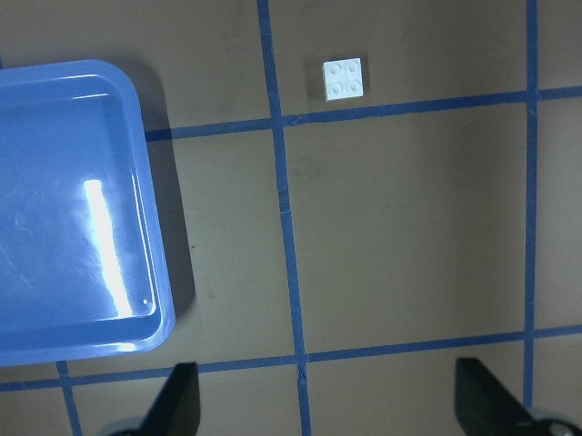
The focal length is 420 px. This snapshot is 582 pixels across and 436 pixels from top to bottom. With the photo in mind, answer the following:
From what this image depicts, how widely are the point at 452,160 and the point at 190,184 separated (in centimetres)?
24.9

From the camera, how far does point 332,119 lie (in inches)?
15.42

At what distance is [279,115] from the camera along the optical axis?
390 mm

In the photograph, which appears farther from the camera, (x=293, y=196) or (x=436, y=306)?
(x=436, y=306)

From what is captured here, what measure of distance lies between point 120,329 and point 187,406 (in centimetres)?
32.0

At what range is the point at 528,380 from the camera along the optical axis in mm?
452

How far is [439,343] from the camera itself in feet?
1.45

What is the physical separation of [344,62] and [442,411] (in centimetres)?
37.6

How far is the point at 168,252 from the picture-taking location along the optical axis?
415 millimetres

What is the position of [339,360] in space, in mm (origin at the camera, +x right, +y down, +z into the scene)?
(49, 149, 443)

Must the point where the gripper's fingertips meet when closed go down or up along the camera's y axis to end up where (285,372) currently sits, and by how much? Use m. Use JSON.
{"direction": "down", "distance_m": 0.105}

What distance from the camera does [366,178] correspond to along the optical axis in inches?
15.89

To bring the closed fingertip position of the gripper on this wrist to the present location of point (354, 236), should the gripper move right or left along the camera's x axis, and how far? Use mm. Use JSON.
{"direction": "right", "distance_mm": 48}

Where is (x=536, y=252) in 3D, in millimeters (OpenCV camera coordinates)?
(243, 35, 422)

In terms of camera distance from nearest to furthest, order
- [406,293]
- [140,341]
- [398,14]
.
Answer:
1. [398,14]
2. [140,341]
3. [406,293]

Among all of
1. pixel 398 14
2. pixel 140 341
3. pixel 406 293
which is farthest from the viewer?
pixel 406 293

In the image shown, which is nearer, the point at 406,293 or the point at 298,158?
the point at 298,158

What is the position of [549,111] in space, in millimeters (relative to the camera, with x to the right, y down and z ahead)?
(240, -100, 393)

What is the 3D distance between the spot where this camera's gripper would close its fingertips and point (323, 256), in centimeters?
26.0

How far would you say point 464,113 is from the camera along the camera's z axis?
39.3cm

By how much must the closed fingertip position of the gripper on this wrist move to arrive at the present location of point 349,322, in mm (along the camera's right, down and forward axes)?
(46, 50, 274)

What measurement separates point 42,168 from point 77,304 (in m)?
0.14

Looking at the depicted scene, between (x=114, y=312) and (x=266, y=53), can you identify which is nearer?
(x=266, y=53)

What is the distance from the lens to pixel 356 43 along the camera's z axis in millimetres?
379

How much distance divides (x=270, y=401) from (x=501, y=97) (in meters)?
0.38

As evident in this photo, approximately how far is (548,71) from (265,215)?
0.965 feet

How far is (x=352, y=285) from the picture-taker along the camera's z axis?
0.43 metres
